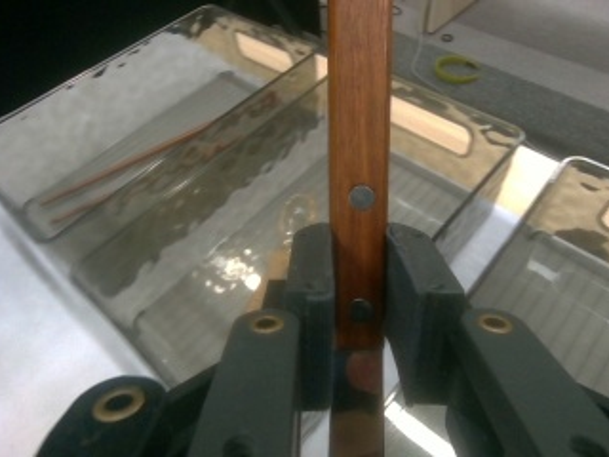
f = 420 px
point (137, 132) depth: 17.1 inches
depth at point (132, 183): 11.2 inches
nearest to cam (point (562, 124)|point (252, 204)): point (252, 204)
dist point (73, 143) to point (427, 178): 12.9 inches
